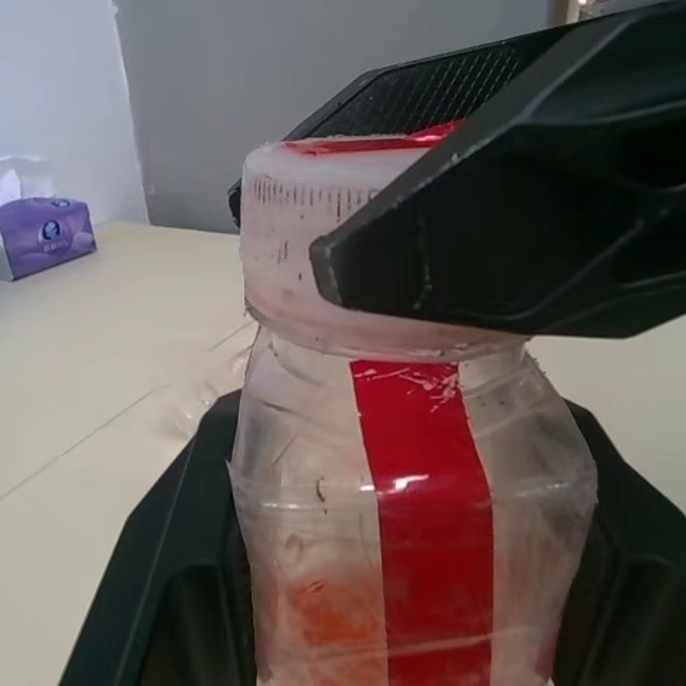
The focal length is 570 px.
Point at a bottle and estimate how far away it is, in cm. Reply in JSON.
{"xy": [413, 475], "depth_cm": 5.6}
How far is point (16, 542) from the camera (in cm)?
26.6
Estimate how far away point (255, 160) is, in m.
0.06
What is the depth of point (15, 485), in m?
0.30
